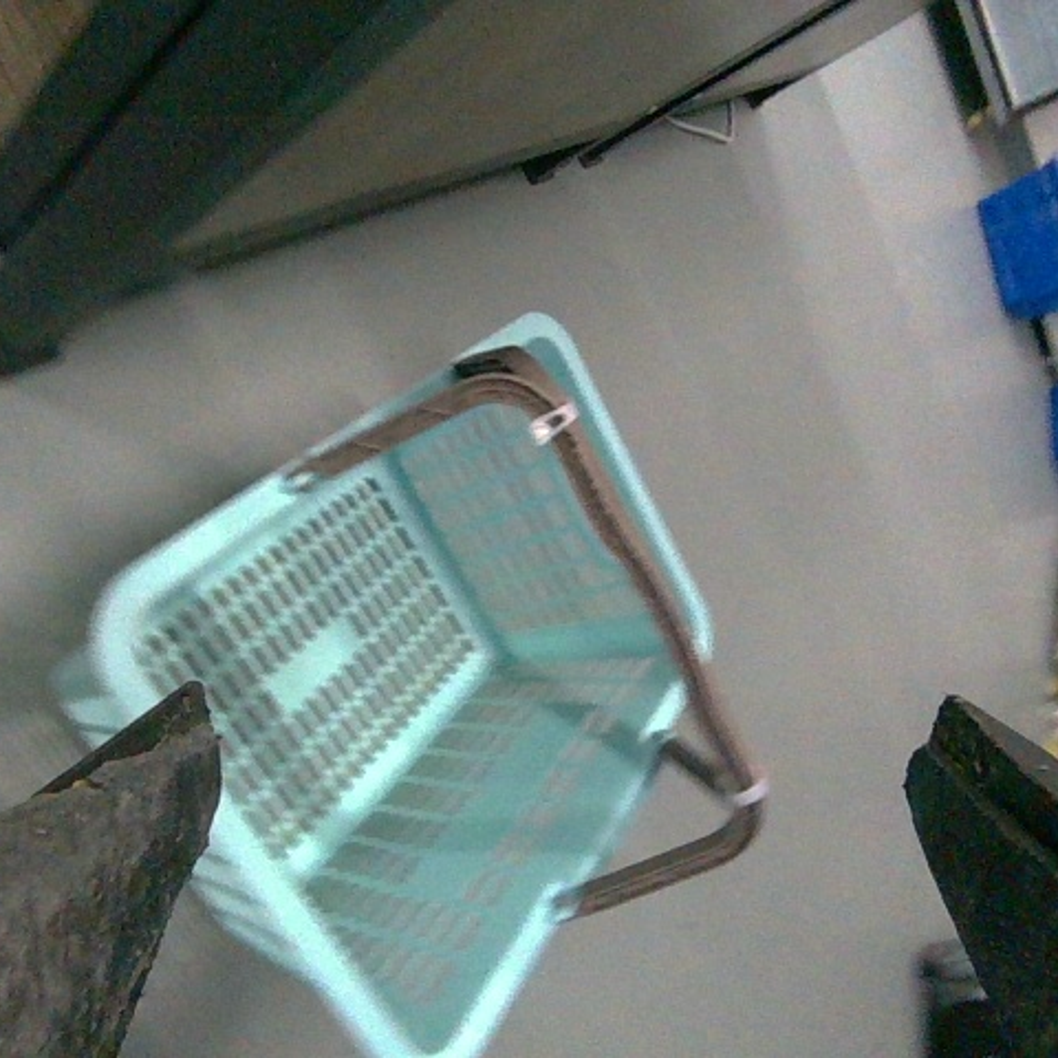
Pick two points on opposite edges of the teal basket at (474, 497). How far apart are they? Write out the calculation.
Physical span ≈ 29.5 cm
Edge pixels: (281, 469), (575, 916)
Span in pixels = √((575 − 281)² + (916 − 469)²) = 535 px
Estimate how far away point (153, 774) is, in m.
0.09
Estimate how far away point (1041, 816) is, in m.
0.08
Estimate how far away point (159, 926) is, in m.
0.09
